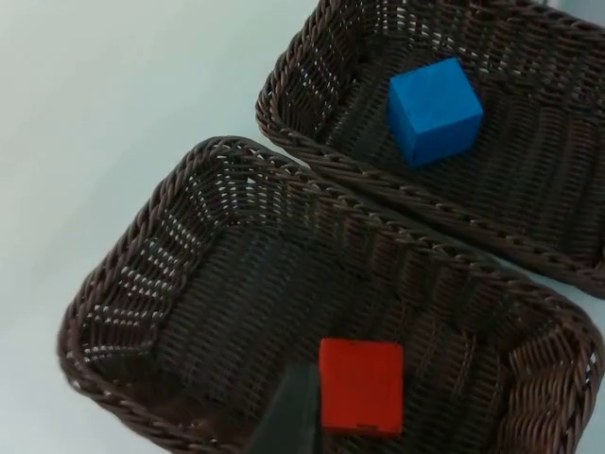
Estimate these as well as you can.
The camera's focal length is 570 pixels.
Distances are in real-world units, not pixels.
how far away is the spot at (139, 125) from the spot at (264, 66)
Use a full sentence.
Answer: From the spot at (264, 66) to the spot at (139, 125) it is 11.7cm.
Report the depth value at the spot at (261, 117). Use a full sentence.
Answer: The camera depth at the spot at (261, 117) is 39.5cm.
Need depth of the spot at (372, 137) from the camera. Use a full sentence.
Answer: The depth of the spot at (372, 137) is 44.7cm.
